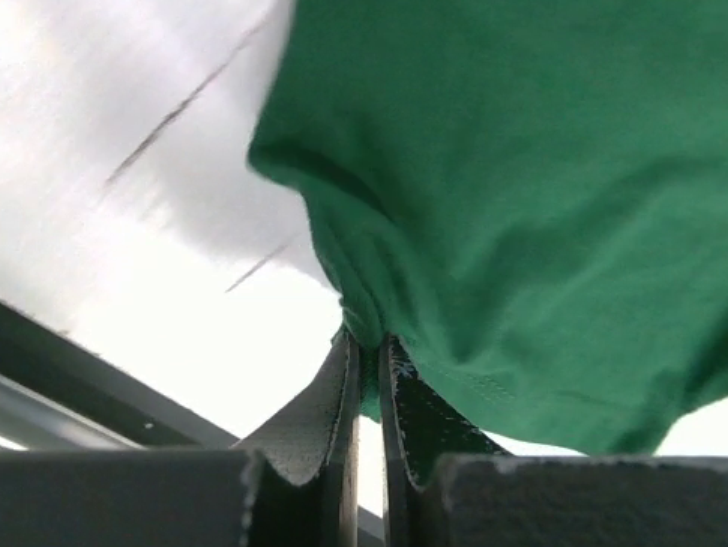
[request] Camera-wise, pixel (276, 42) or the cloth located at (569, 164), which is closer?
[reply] Pixel (276, 42) is nearer the lens.
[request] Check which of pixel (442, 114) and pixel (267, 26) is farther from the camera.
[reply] Pixel (442, 114) is further.
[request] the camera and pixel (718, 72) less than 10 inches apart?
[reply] Yep.
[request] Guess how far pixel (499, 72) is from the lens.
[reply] It's 5.6 inches away.
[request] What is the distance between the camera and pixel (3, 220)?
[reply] That's 5.3 inches.
